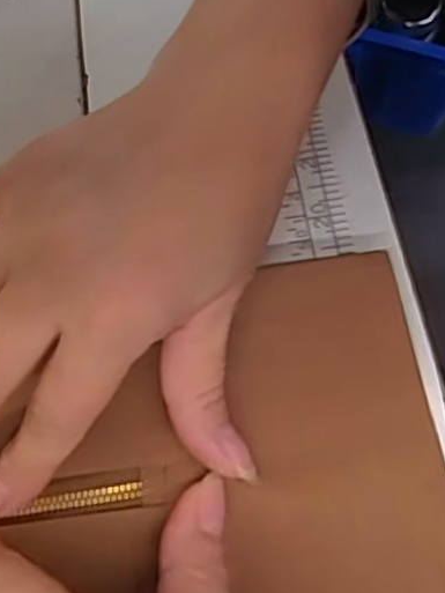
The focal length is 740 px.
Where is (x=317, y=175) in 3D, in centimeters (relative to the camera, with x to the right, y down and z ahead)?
(3.7, -4.8, 28.8)

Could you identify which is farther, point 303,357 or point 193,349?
point 303,357

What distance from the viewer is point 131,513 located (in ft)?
0.822

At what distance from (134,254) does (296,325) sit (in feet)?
0.272

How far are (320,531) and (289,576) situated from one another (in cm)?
1.6

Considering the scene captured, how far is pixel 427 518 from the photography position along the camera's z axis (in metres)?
0.246

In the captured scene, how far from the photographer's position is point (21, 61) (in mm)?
308

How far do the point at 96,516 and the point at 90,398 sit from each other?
0.051 m

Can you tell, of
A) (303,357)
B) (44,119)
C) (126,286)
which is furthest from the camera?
(44,119)

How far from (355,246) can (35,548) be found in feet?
0.491

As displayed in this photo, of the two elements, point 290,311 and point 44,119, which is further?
point 44,119

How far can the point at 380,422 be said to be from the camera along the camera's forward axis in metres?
0.257

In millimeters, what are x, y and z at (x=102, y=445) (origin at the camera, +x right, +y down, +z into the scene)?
(-40, 48, 256)

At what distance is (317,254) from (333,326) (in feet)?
0.094

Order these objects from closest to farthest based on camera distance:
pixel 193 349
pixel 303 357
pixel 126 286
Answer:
pixel 126 286 < pixel 193 349 < pixel 303 357

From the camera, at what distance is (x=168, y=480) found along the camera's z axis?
252mm

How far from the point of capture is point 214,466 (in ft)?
0.808

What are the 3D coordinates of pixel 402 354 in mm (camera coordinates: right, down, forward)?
(61, 18, 264)

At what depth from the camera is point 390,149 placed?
1.097 metres

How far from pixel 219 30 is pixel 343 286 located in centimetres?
10.1

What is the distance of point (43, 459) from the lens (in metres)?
0.233

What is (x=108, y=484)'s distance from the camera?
25.3cm
